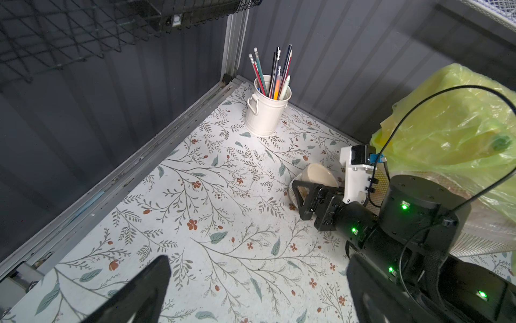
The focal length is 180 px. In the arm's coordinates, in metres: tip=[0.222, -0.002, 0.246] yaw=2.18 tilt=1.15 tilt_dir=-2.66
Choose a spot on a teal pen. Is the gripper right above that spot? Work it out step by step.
Teal pen: at (258, 65)
Spot straight below the gripper: (215, 295)
Error right in the picture ≈ 0.029 m
Error up in the picture ≈ 0.400 m
Picture right, in the arm's axes = (cos(yaw), sin(yaw)) = (cos(2.18), sin(2.18)) = (-0.572, 0.820)
Picture up, in the arm's axes = (-sin(yaw), cos(yaw)) = (-0.820, -0.572)
Move = error right × picture right + error up × picture up = 0.029 × (-0.572, 0.820) + 0.400 × (-0.820, -0.572) = (-0.345, -0.205) m
Target = tip + move = (0.222, -0.002) + (-0.345, -0.205) = (-0.123, -0.207) m
Length of the move = √((-0.345)² + (-0.205)²) = 0.401 m
Lined up (within 0.02 m)? 0.401 ≥ 0.02, so no
